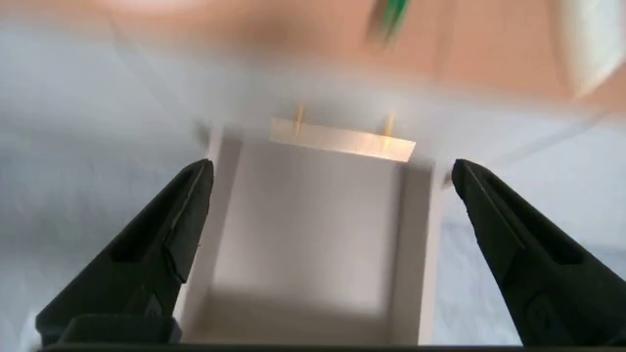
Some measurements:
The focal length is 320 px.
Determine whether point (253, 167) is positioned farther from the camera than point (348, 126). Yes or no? yes
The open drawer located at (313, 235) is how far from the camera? ~59.2 centimetres
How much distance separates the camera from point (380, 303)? ~56.8 centimetres
